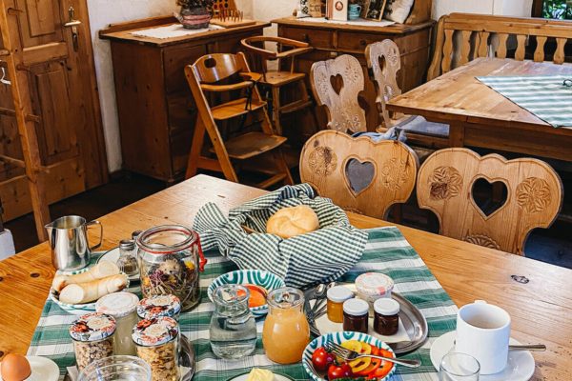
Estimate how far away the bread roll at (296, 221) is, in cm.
150.1
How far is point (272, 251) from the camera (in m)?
1.405
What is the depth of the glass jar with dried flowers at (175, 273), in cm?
127.7
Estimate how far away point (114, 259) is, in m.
1.550
